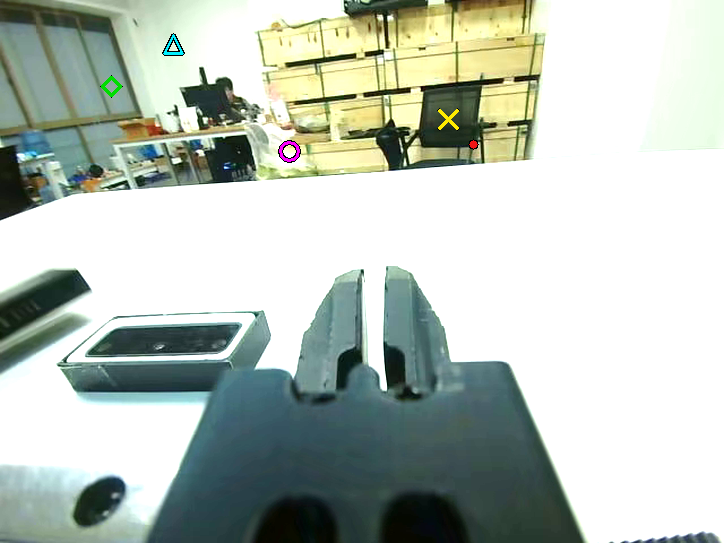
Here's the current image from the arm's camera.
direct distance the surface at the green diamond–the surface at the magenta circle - 3.09 meters
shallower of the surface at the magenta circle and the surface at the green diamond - the surface at the magenta circle
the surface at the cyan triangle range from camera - 3.38 meters
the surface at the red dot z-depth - 2.11 meters
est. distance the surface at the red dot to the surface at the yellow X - 0.22 meters
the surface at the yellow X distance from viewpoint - 2.10 meters
